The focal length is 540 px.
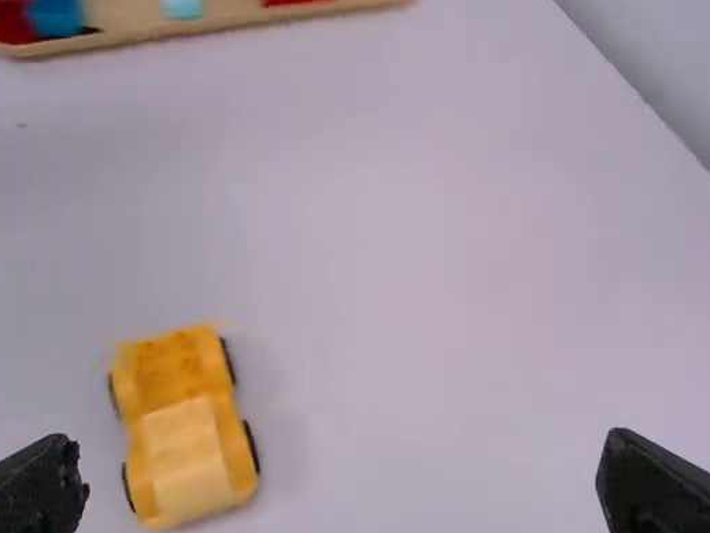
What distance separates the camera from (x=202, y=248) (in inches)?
13.36

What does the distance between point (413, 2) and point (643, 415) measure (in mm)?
401

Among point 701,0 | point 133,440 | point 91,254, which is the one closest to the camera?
point 133,440

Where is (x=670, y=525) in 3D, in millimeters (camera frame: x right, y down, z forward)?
(44, 36, 76)

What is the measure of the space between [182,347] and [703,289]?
33.1cm

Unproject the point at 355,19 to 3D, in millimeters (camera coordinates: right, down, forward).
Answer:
(0, -222, 481)

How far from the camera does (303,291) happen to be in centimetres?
33.0

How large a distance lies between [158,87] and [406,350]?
0.922 ft

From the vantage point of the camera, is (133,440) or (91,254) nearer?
(133,440)

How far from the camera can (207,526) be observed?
10.08 inches

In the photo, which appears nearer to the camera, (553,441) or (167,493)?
(167,493)

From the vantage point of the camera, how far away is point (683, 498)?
0.073m

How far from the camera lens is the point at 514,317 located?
13.16 inches

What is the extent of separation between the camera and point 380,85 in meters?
0.437

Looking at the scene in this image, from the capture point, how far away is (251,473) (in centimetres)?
24.9

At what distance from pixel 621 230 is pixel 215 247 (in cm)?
27.7

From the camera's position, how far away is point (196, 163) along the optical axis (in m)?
0.376

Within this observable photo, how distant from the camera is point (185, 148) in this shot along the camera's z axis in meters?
0.382

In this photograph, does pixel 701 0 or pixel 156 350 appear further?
pixel 701 0

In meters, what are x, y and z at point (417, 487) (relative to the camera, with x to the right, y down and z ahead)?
(0.032, 0.113, 0.276)

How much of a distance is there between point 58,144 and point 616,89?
448 millimetres

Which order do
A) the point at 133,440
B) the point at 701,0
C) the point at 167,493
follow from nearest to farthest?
the point at 167,493, the point at 133,440, the point at 701,0

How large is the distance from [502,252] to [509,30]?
250mm
